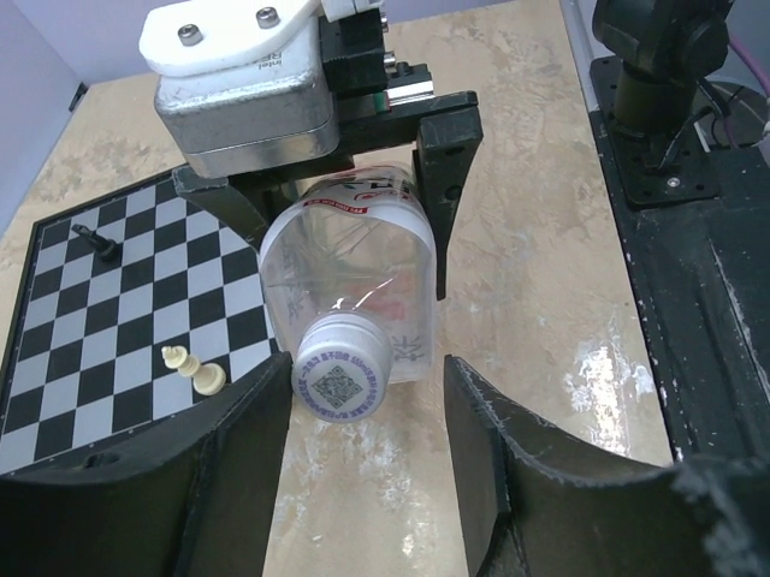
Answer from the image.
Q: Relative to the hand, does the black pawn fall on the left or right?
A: left
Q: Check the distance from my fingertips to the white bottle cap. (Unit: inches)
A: 0.5
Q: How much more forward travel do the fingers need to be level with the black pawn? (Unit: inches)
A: 10.8
